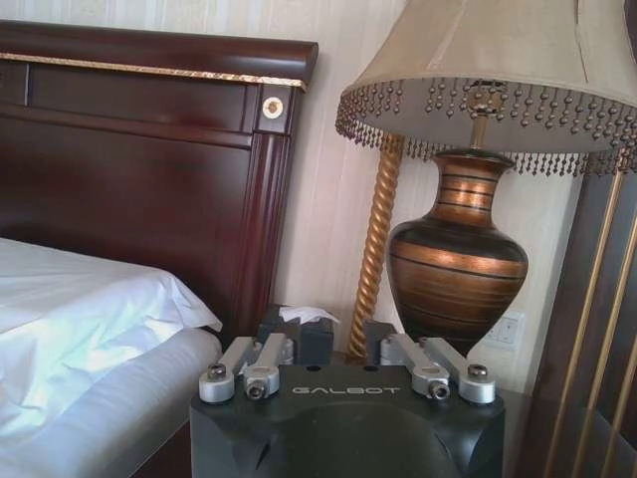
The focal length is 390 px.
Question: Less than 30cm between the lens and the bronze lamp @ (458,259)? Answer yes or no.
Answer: no

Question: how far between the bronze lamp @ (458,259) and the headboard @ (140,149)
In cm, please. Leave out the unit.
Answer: 74

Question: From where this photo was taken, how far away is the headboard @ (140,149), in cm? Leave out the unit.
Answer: 90

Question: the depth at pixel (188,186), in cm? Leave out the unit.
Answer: 88

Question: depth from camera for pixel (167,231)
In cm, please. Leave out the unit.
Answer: 90

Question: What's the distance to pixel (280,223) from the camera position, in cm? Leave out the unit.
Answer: 85

